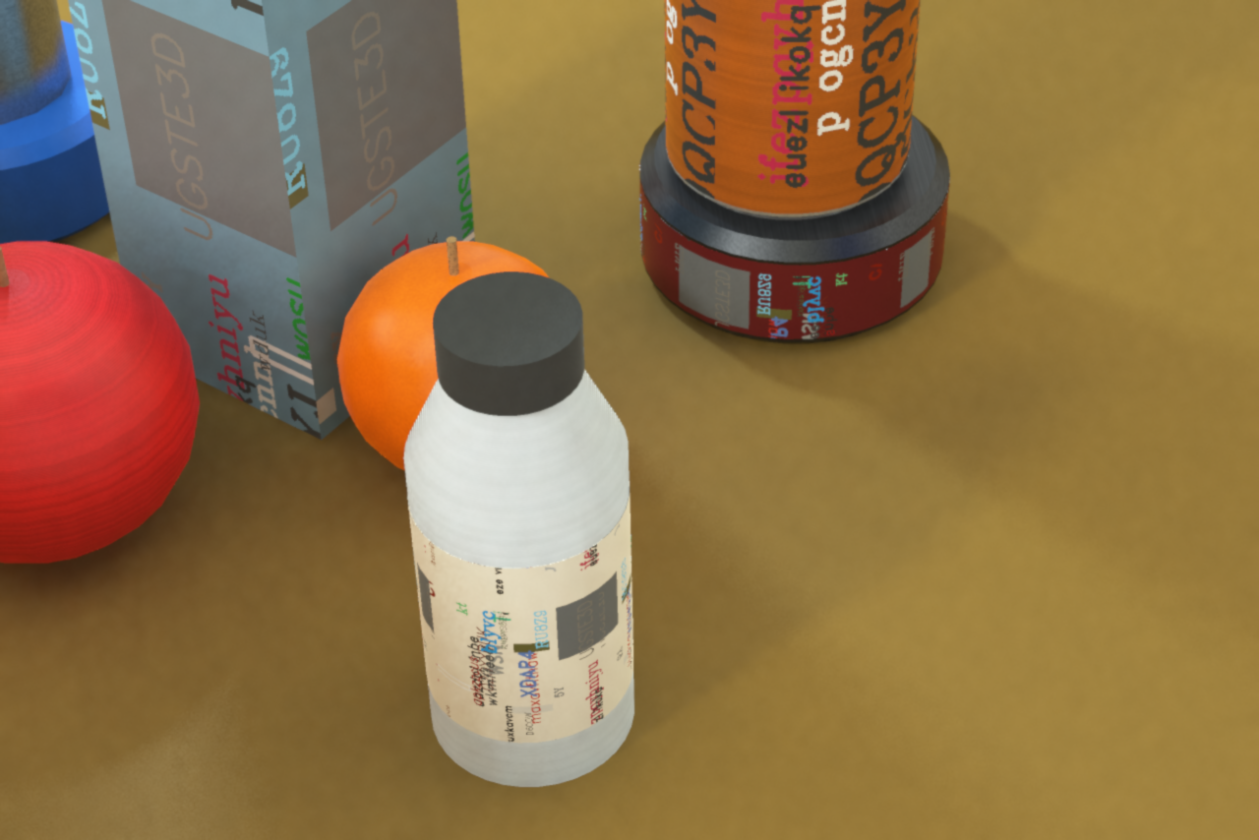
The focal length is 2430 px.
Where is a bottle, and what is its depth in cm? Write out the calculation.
Pixel: (521, 538)
Opposite edges: (411, 532), (630, 525)
Apparent size = √((630 − 411)² + (532 − 525)²) = 219 px
True size ≈ 4.6 cm
Depth = focal length × true size ÷ apparent size = 2430 × 4.6 ÷ 219 = 51.0 cm
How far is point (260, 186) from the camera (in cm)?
58.4
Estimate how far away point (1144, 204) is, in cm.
70.3
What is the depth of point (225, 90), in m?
0.570
